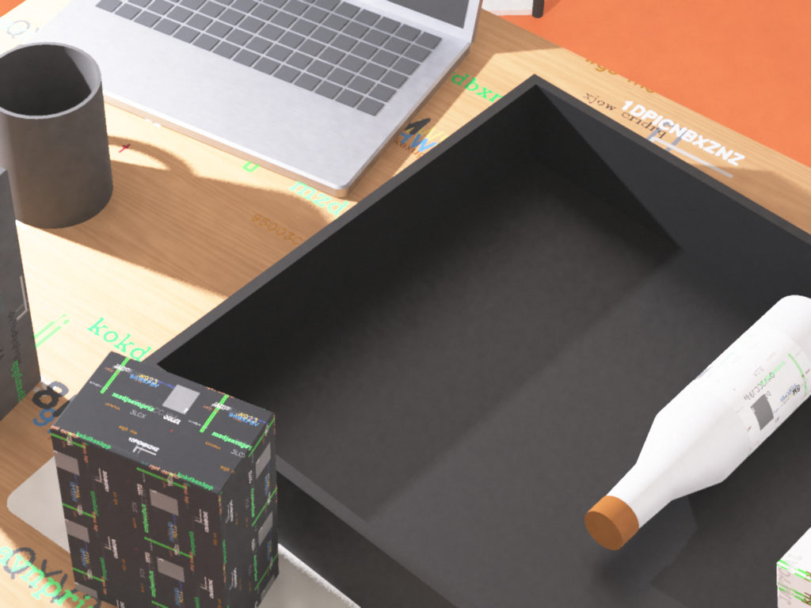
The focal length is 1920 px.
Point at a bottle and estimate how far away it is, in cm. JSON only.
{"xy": [713, 421], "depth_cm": 122.4}
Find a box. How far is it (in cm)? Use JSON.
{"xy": [167, 491], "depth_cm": 107.0}
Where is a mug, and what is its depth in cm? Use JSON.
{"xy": [55, 146], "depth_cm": 135.5}
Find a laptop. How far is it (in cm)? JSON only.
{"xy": [276, 73], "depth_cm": 152.1}
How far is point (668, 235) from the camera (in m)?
1.415
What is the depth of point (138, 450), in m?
1.070
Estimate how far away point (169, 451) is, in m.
1.069
